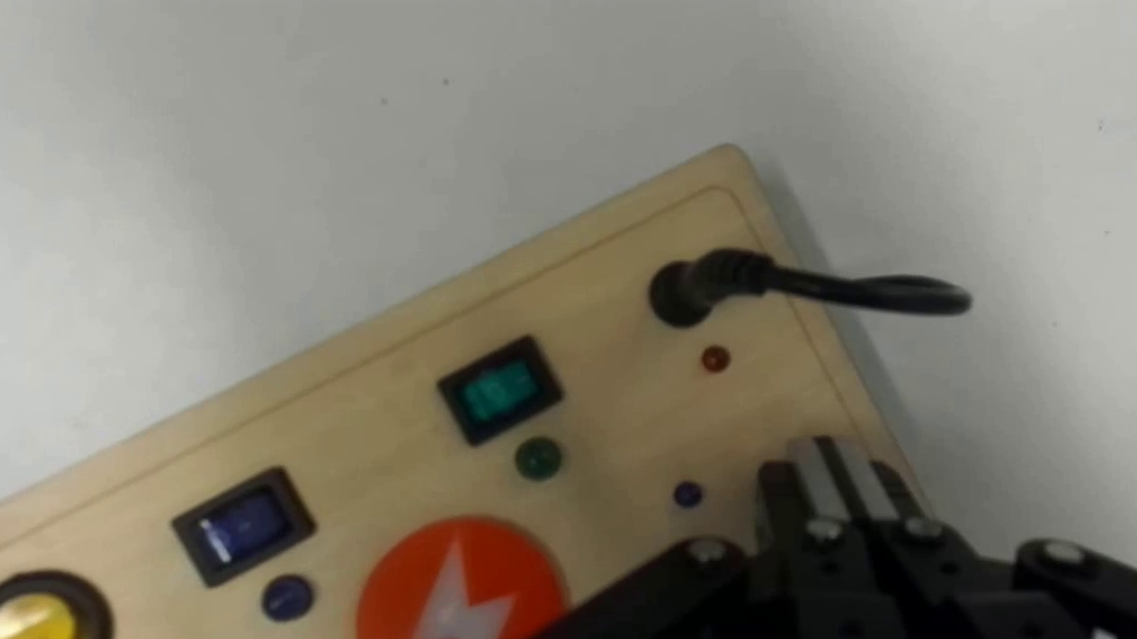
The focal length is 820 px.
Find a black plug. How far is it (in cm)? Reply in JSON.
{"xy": [685, 291], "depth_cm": 16.1}
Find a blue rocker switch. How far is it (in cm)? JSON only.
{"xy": [242, 528], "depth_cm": 15.2}
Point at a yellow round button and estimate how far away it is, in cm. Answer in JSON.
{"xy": [39, 635], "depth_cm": 14.5}
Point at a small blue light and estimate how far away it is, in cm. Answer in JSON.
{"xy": [686, 495], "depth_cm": 16.6}
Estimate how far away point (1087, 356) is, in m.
0.218
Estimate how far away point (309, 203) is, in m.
0.185
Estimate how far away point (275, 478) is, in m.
0.153
